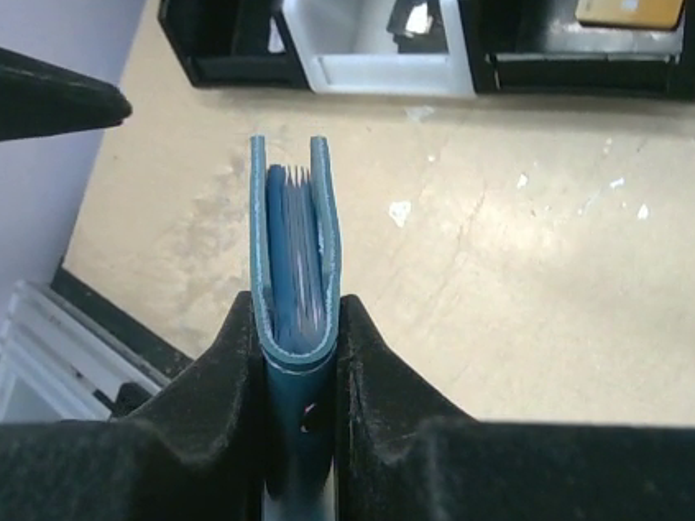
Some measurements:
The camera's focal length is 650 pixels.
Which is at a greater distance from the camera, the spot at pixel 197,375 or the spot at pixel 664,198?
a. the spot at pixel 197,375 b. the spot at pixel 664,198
b
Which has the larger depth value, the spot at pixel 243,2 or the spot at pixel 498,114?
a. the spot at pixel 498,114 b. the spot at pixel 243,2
b
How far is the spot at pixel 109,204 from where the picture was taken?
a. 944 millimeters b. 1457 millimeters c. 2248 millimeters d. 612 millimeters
d
